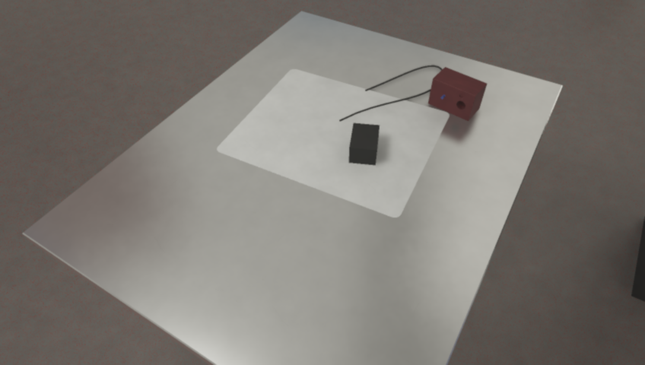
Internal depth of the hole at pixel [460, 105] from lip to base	13 millimetres
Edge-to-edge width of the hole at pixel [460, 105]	22 millimetres
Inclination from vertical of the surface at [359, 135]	90°
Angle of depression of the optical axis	49°
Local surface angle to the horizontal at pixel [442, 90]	90°
